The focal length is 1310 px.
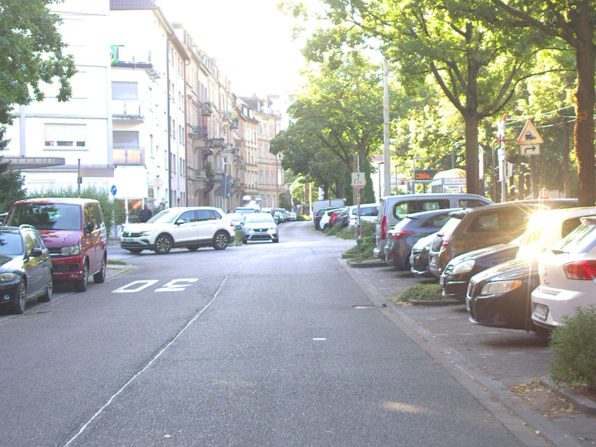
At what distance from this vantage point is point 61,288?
24759 mm

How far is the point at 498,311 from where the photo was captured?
14.2 metres

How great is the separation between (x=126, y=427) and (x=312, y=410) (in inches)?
59.6

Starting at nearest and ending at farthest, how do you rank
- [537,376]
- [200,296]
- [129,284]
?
1. [537,376]
2. [200,296]
3. [129,284]

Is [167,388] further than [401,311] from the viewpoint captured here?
No

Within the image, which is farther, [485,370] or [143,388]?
[485,370]

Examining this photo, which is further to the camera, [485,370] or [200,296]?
[200,296]

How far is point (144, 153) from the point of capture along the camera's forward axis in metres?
79.7

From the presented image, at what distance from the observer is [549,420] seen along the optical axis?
927 centimetres

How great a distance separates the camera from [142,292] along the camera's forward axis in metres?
26.4

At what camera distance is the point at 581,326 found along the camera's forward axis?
31.9 feet

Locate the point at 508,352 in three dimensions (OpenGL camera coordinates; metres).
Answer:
(2.25, -1.37, -14.07)

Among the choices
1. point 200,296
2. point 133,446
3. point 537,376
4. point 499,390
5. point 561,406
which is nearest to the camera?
point 133,446

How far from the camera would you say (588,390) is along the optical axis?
10.3 meters

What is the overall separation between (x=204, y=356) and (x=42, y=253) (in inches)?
369

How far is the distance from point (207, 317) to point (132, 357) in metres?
5.60

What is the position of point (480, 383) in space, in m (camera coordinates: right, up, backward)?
(1.59, -1.38, -11.47)

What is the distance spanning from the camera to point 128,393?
10.8 m

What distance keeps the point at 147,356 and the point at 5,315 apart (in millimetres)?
7971

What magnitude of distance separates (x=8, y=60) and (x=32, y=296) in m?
9.47

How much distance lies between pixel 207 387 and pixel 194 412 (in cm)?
151

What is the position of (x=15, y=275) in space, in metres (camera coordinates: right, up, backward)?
(-4.61, -0.84, -21.43)

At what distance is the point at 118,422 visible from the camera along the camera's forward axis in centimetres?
940
